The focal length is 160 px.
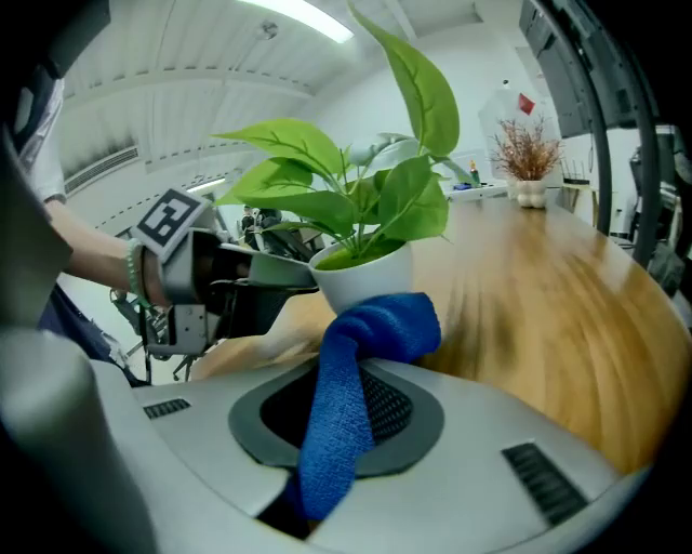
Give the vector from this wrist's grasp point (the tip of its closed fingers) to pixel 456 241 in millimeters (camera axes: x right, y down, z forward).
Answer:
(228, -122, 177)

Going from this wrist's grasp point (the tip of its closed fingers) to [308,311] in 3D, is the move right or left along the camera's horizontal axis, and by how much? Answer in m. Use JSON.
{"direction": "left", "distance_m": 0.050}

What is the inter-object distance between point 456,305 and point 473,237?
0.704ft

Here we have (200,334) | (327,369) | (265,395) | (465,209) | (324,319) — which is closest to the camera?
(265,395)

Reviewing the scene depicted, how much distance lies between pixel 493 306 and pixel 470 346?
0.057 m

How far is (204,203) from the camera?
0.110 metres

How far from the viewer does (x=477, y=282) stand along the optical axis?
0.167m

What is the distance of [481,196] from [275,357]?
1.205m

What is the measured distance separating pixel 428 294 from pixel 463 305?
4.4 centimetres

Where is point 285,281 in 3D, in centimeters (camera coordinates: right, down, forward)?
(-5.5, 0.5, 14.7)

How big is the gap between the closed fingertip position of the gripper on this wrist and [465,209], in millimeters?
636

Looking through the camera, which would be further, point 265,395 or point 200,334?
point 200,334

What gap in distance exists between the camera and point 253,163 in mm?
2843

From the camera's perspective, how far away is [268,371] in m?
0.074

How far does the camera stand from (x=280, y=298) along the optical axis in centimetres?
17.2

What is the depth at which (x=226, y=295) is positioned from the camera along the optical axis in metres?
0.143

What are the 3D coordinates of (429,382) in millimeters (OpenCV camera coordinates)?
(39, 49, 63)

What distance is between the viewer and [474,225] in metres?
0.325

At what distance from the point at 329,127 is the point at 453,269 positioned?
2.699 metres

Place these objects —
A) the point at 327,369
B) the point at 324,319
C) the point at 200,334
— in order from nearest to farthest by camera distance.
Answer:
the point at 327,369 < the point at 200,334 < the point at 324,319

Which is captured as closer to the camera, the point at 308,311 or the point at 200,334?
the point at 200,334

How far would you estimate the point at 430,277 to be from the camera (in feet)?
0.701

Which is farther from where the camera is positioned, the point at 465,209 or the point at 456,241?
the point at 465,209

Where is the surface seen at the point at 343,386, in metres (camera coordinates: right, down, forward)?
(-0.001, 0.054, 0.072)

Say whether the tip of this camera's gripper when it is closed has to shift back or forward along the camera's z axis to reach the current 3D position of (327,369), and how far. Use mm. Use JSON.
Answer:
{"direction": "back", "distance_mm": 25}

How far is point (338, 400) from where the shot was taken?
65 millimetres

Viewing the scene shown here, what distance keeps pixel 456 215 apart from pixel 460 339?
47.1 centimetres
